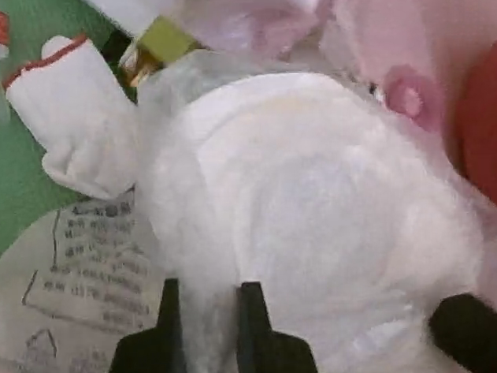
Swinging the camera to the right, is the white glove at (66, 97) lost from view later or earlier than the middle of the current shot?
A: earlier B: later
A
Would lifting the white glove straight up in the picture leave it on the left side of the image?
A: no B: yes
B
